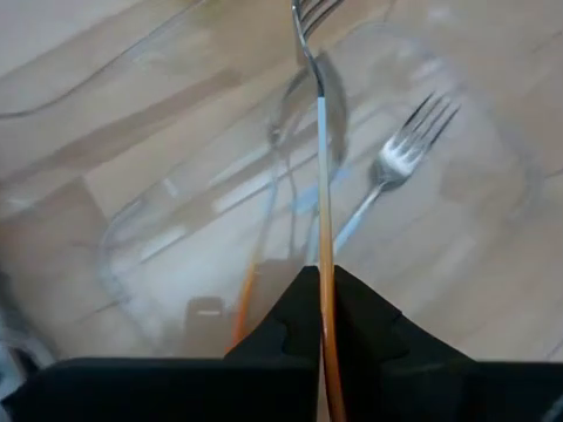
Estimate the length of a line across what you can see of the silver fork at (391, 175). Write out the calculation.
Actual size ~ 2.0 cm
Endpoints: (373, 163), (402, 183)
Size in the image = sqrt((402 - 373)**2 + (183 - 163)**2) = 35 px
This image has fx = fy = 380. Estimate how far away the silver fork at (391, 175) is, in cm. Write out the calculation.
Distance from the camera = focal length * actual size / size in the image = 380 * 2.0 / 35 = 21.7 cm
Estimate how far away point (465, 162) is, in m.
0.218
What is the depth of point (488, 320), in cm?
20.3
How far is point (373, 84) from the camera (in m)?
0.224
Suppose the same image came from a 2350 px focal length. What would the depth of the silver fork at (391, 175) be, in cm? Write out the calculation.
Distance from the camera = focal length * actual size / size in the image = 2350 * 2.0 / 35 = 134.3 cm
